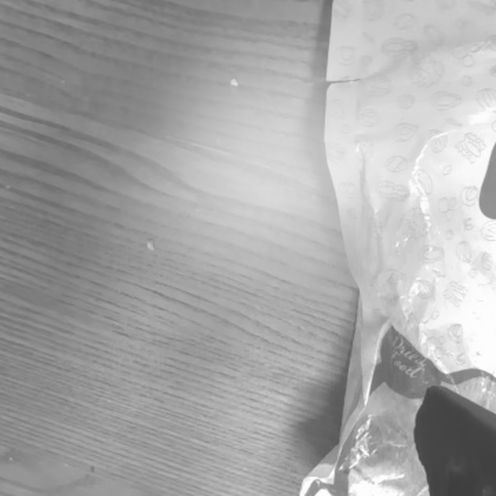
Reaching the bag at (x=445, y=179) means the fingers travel 2.6 inches to the right, 1.5 inches up and 1.7 inches forward.
